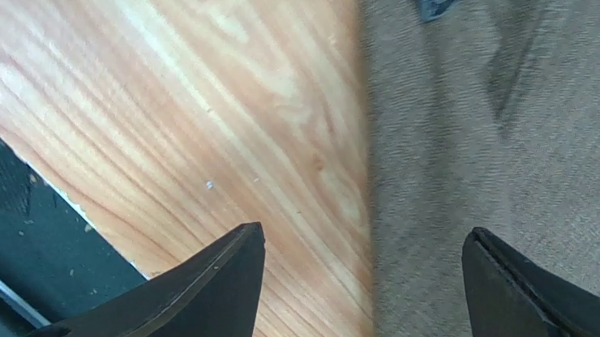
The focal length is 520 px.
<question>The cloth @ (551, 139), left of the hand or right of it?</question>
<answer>Right</answer>
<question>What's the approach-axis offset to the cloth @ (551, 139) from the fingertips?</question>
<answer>Approximately 8.8 centimetres</answer>
